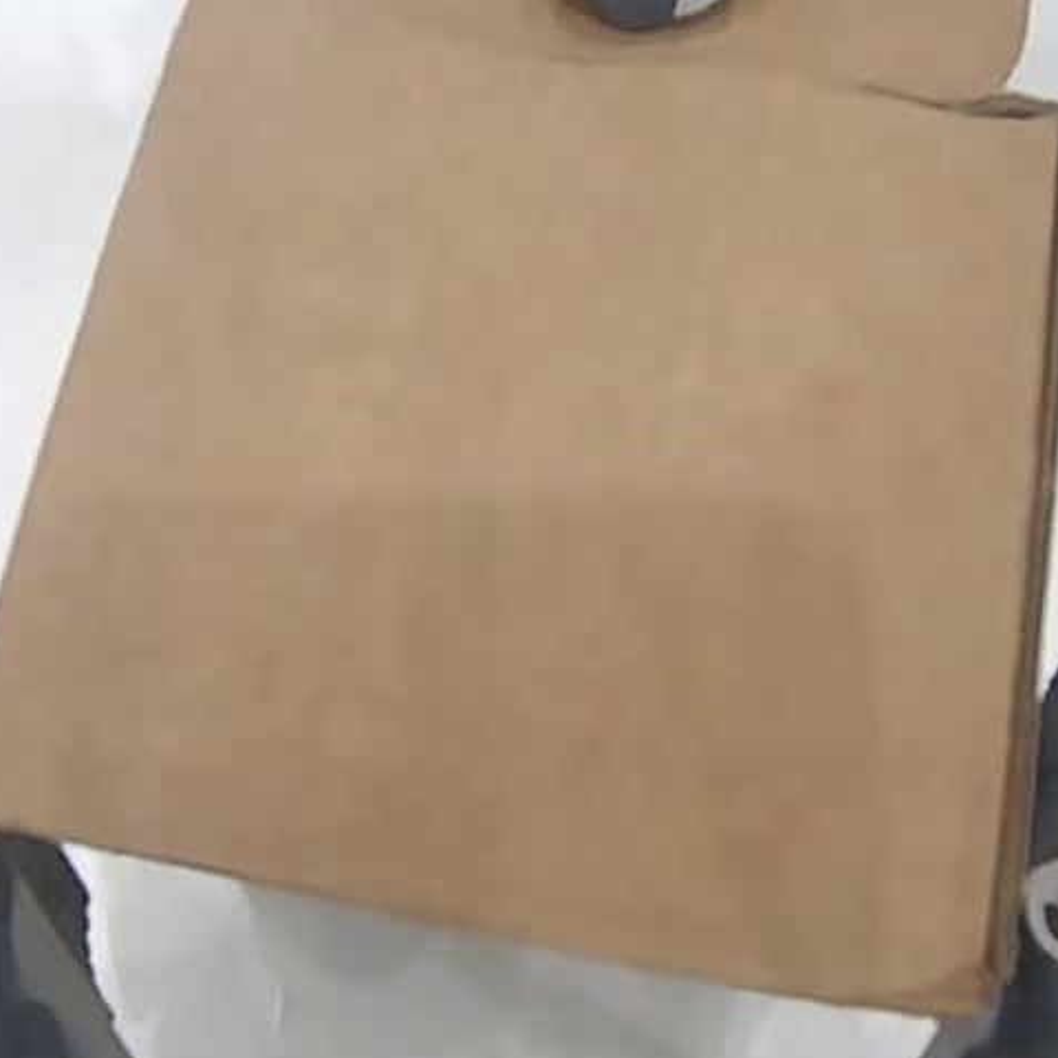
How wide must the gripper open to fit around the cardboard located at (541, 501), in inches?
About 3.3 in.
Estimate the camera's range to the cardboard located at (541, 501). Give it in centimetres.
About 8.6 cm.
